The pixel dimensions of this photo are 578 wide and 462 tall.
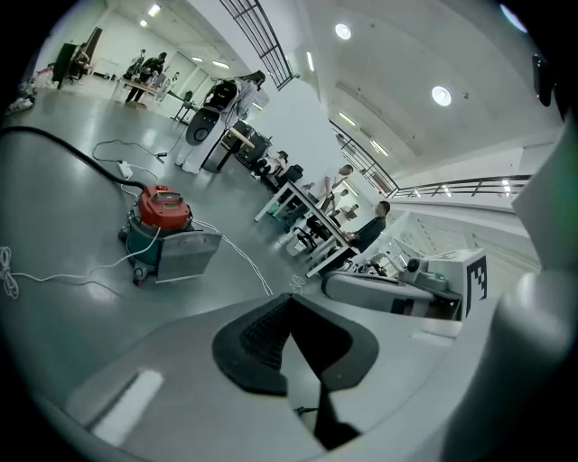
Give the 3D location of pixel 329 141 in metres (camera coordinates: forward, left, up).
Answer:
(3.671, -1.246, 2.731)

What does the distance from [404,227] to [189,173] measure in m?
4.552

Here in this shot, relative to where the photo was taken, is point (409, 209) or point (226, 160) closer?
point (226, 160)

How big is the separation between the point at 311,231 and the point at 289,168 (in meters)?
2.137

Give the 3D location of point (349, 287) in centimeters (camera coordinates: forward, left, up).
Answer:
(11.0, -5.4, -5.1)

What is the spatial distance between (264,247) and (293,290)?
593 millimetres

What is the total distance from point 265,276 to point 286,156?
3707 millimetres

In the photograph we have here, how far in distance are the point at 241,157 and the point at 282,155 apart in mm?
1225

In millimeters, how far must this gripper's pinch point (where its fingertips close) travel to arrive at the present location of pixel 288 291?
1355

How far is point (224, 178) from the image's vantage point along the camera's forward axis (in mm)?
2149

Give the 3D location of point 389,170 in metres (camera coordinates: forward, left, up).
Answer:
(4.896, -4.434, 2.623)

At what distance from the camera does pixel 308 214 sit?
3.116 metres

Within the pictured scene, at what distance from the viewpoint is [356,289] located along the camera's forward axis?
0.348 feet

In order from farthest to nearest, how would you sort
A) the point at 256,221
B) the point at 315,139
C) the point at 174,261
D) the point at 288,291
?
the point at 315,139, the point at 256,221, the point at 288,291, the point at 174,261

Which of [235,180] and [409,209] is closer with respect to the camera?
[235,180]

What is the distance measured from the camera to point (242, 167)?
3.491 metres

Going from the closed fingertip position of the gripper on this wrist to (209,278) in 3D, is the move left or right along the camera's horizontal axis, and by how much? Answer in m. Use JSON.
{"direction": "left", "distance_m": 0.548}

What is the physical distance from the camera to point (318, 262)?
2566 millimetres

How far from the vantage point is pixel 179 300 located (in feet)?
1.901

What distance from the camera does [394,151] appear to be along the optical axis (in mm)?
4428

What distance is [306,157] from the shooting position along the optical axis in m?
3.847

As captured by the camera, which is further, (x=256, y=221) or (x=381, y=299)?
(x=256, y=221)

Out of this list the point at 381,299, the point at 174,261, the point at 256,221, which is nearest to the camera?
the point at 381,299

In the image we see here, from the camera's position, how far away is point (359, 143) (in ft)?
15.918

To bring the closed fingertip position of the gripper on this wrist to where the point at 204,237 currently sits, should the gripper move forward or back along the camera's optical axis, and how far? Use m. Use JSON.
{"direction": "forward", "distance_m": 0.453}

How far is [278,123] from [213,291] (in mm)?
4770

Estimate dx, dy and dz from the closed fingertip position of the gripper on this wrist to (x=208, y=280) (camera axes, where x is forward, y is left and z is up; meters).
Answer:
(0.696, 0.548, -0.287)
